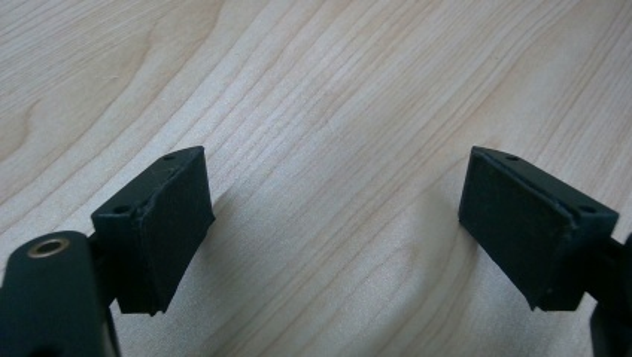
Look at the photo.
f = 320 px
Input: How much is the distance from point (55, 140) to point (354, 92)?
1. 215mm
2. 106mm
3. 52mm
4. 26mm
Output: 2
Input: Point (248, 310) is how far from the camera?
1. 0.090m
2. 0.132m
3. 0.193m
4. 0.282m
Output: 1
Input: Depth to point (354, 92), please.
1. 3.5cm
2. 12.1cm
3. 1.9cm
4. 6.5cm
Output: 2
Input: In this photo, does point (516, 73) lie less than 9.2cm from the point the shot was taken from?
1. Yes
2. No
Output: 2
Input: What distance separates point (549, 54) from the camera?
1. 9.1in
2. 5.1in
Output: 2
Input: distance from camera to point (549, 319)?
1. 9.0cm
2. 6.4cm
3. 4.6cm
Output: 1
